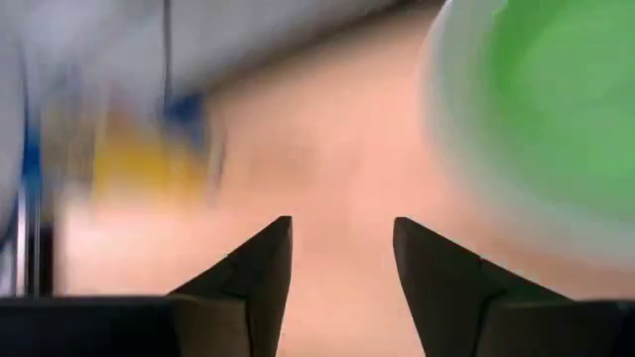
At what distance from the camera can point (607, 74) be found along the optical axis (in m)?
0.166

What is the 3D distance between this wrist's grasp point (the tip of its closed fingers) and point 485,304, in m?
0.055

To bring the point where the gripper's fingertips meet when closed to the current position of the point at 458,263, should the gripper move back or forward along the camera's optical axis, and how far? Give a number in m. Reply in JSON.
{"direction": "back", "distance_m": 0.037}

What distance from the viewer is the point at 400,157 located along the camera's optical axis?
0.754ft

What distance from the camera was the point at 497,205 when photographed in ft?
0.641

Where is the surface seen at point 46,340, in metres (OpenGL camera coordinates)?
(-0.029, -0.018, -0.035)

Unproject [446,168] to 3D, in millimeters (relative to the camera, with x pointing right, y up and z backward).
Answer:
(86, 7, -212)

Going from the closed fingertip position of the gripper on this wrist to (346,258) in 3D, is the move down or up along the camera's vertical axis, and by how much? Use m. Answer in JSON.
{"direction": "down", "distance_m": 0.043}

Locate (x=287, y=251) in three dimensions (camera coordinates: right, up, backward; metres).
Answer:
(-0.009, -0.021, -0.093)

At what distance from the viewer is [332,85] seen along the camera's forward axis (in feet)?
0.860

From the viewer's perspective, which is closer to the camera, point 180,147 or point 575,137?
point 575,137

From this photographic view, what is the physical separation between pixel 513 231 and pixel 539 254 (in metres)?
0.018

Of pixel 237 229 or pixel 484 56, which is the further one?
pixel 237 229

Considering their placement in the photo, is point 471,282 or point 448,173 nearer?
point 471,282

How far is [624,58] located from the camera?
0.163m

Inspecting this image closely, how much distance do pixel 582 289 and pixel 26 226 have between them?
0.807 metres

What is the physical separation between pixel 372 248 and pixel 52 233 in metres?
0.625

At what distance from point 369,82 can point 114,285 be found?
44.5 centimetres

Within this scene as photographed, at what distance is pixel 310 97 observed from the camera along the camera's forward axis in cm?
27.4

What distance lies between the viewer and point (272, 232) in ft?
0.296

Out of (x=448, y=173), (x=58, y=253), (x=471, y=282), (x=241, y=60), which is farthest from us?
(x=58, y=253)

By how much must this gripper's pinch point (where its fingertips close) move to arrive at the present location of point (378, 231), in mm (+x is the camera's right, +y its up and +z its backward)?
(35, -20, -129)

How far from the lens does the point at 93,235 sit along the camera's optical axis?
1.608ft

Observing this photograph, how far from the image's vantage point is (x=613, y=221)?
16.6 cm

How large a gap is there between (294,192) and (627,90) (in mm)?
222

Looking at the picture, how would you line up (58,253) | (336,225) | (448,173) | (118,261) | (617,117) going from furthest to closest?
(58,253)
(118,261)
(336,225)
(448,173)
(617,117)

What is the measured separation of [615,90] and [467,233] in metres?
0.107
